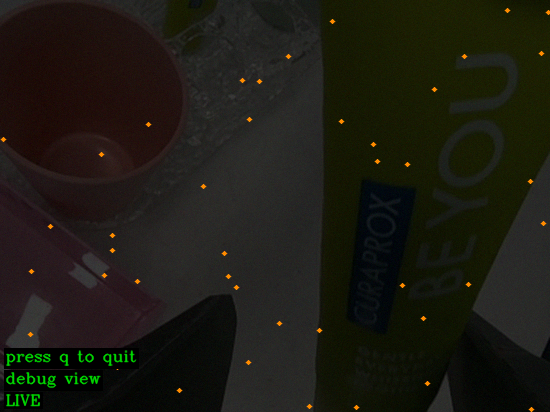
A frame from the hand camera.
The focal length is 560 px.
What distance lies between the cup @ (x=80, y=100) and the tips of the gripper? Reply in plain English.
Something like 25.6 centimeters.
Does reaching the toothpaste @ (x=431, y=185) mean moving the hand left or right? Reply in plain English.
Pretty sure it's right.
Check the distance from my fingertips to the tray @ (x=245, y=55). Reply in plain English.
Roughly 32.7 centimeters.
